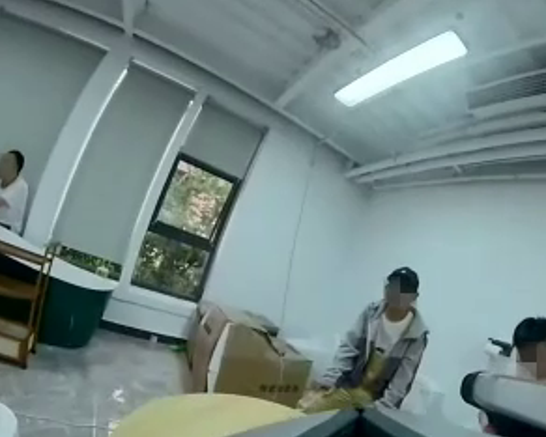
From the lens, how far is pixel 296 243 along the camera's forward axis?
335.6 cm

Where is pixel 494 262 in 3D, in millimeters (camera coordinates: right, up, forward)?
(1735, -290, 1767)

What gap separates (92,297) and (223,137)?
82.90 inches

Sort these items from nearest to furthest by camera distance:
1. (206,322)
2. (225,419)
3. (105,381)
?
(225,419)
(105,381)
(206,322)

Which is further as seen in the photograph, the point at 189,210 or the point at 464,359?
the point at 189,210

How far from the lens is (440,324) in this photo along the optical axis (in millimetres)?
1960

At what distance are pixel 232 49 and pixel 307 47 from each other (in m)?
0.82

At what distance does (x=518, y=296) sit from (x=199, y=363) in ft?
8.14

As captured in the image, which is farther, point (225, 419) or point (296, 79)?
point (296, 79)

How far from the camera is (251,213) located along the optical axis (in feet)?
10.64

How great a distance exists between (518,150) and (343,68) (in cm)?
161.3

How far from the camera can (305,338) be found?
3248mm

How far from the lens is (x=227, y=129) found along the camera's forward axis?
3.34 metres

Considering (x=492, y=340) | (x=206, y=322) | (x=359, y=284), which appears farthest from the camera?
(x=359, y=284)

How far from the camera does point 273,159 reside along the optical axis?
3.37 meters

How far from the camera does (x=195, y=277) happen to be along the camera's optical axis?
125.30 inches

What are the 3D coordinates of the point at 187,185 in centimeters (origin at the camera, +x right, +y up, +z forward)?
(-92.5, 36.4, 320.3)

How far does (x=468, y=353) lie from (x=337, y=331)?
1675mm

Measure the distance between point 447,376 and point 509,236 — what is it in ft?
4.17

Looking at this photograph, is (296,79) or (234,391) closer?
(234,391)

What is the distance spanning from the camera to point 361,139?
3.28 meters

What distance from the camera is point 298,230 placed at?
3.38 meters

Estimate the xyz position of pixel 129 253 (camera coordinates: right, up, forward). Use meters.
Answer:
(-1.441, -0.301, 2.836)
